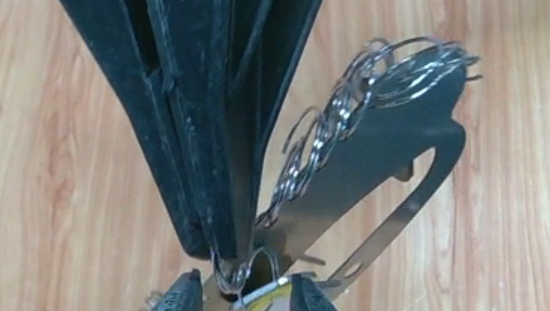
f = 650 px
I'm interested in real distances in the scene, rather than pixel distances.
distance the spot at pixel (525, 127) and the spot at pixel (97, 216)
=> 31.3 cm
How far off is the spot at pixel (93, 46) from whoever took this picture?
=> 12.8 cm
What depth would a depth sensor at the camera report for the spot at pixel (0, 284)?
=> 48.8 cm
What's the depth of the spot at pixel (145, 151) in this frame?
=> 13.6 cm
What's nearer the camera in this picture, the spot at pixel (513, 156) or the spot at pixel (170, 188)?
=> the spot at pixel (170, 188)
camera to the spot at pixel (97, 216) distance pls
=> 48.7 cm
